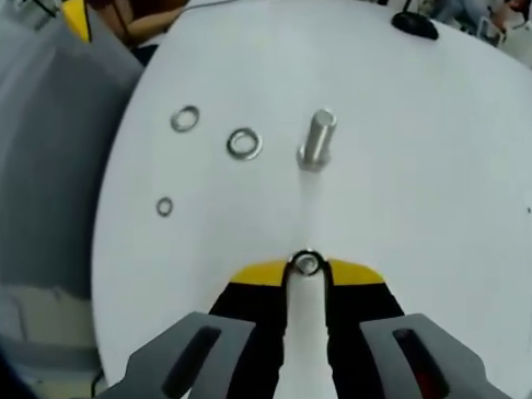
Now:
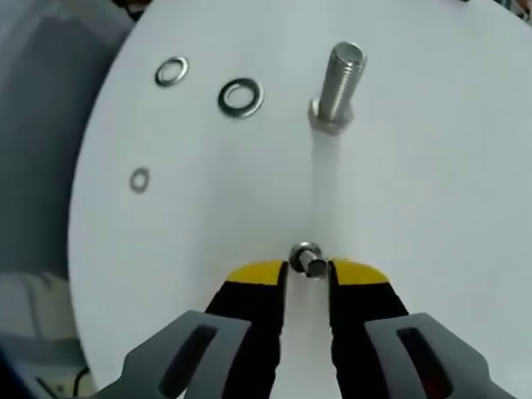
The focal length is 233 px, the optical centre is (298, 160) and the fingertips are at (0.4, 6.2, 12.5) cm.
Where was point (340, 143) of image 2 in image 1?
[322, 178]
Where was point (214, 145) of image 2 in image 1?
[223, 180]
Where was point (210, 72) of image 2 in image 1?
[219, 119]
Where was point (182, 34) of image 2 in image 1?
[189, 82]
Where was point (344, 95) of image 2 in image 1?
[323, 146]
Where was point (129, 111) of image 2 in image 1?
[150, 150]
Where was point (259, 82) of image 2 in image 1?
[258, 132]
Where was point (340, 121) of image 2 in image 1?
[321, 162]
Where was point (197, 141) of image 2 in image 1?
[211, 178]
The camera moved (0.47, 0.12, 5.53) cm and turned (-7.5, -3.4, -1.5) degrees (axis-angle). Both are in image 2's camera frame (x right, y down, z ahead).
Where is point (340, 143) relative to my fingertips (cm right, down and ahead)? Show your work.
Match in image 1: (322, 178)
Lens distortion: small
With the camera's turn undone = (322, 178) rotated by (7.5, 3.4, 1.5) degrees = (336, 148)
Parallax in y = 148 - 143 = 5 px, too small to triangulate
Depth by eye ~ 16.4 cm
Right of the camera = (x - centre x) * depth / focal length = (340 - 298) * 16.4 / 233 = 3.0 cm
Down from the camera = (y - centre y) * depth / focal length = (143 - 160) * 16.4 / 233 = -1.2 cm
Offset = (right, down, depth) - fingertips = (3.0, -1.2, 16.4) - (0.4, 6.2, 12.5) = (2.6, -7.4, 3.9) cm
Between the fingers? no
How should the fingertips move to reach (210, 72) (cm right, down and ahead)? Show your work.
Match in image 1: (219, 119)
Lens distortion: too large to triangulate
Depth by eye ~ 18.1 cm
Right of the camera ~ -7.6 cm
Down from the camera ~ -7.5 cm
Offset = (right, down, depth) - fingertips = (-7.6, -7.5, 18.1) - (0.4, 6.2, 12.5) = (-8.0, -13.7, 5.6) cm
Between the fingers? no
